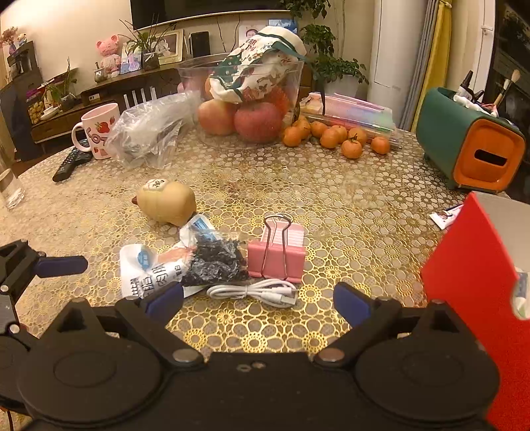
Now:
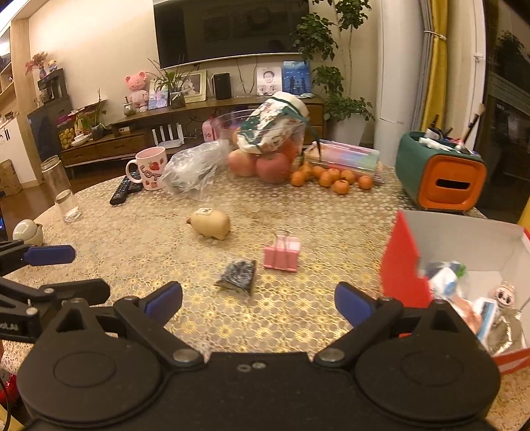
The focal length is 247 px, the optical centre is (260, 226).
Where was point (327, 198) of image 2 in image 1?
[334, 164]
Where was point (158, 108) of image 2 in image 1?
[130, 72]
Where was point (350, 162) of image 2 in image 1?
[361, 119]
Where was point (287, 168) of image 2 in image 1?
[277, 123]
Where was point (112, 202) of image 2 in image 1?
[55, 179]
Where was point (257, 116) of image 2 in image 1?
[238, 56]
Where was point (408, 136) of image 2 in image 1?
[436, 92]
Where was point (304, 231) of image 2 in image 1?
[307, 212]
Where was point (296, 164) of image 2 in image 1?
[290, 119]
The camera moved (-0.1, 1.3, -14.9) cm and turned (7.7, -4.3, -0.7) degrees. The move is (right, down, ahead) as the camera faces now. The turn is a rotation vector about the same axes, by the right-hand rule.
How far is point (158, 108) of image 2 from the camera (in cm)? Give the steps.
In image 1: (130, 72)
Lens distortion: too large to triangulate
Depth by eye ≈ 178.1 cm
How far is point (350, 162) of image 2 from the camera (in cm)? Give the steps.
In image 1: (361, 119)
Lens distortion: too large to triangulate
Depth by eye ≈ 53.8 cm
